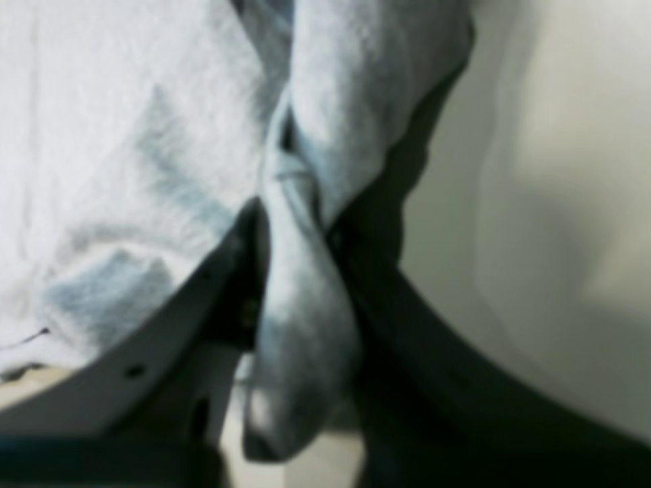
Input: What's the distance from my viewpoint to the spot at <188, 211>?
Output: about 14.1 centimeters
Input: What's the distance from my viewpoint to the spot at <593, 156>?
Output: about 8.5 centimeters
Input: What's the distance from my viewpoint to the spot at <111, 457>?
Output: about 3.5 centimeters
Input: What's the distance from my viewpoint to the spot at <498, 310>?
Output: about 9.8 centimeters
